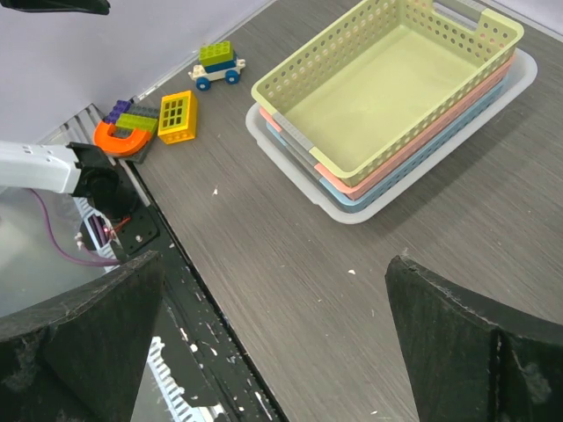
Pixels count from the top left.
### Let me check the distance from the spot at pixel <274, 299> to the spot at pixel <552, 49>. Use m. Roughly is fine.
The Euclidean distance from the spot at pixel <274, 299> to the spot at pixel <552, 49> measures 0.60 metres.

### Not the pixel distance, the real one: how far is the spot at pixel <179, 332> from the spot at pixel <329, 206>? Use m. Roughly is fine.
The spot at pixel <329, 206> lies at a distance from the spot at pixel <179, 332> of about 0.31 metres.

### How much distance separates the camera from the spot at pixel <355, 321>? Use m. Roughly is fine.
Relative to the camera, the spot at pixel <355, 321> sits at a depth of 0.52 metres.

